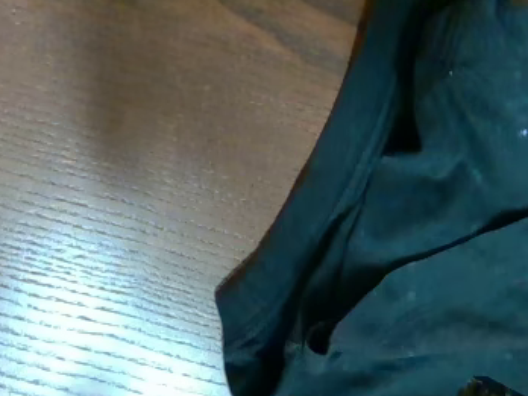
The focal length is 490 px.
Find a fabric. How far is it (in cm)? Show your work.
Location: (472, 252)
Edge pixels: (460, 386), (517, 0)
Size in the image = sqrt((517 - 460)^2 + (386 - 0)^2) = 390 px
True size ≈ 17.6 cm
Depth = focal length * true size / size in the image = 490 * 17.6 / 390 = 22.1 cm
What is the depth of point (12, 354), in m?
0.21
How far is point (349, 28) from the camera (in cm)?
19.7
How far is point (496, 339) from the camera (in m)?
0.23
